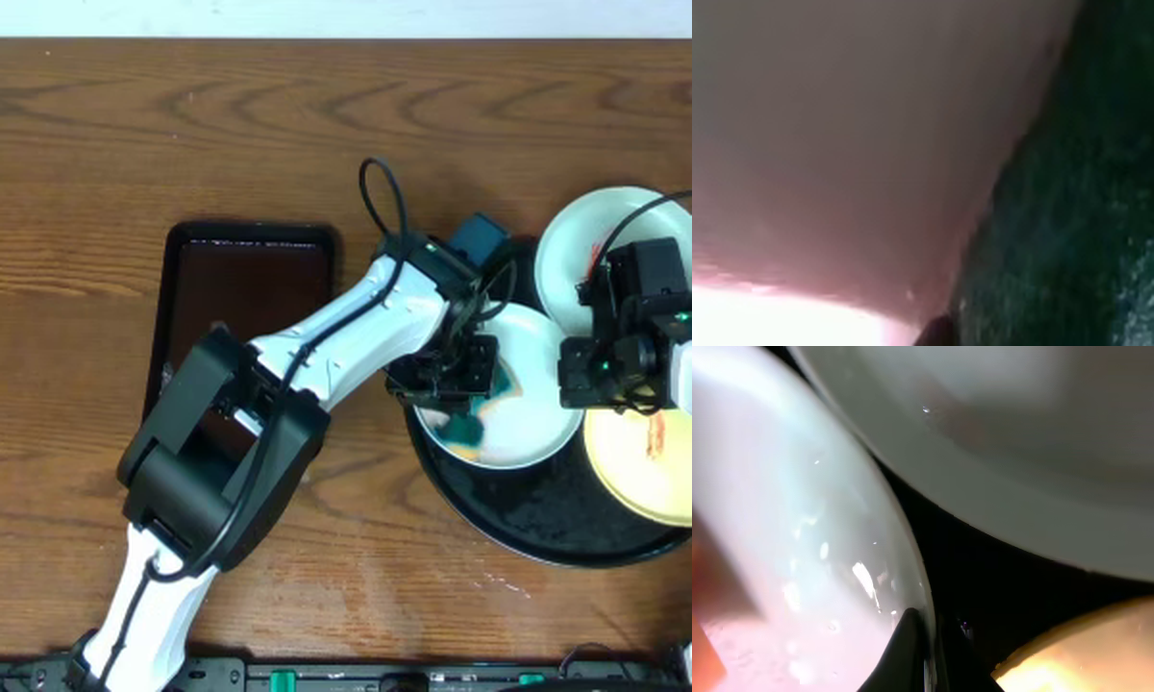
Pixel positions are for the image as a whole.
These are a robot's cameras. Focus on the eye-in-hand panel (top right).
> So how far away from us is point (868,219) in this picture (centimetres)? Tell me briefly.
The z-distance from the camera to point (868,219) is 10.5 cm.
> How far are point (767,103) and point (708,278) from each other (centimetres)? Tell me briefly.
The 3D distance between point (767,103) and point (708,278) comes to 2.9 cm.
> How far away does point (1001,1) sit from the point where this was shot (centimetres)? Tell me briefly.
In this image, the depth of point (1001,1) is roughly 9.2 cm.
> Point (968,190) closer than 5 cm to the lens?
no
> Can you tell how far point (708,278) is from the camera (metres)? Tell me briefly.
The distance between the lens and point (708,278) is 0.107 m.
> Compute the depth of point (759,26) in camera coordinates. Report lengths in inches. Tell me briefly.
Point (759,26) has a depth from the camera of 3.6 in.
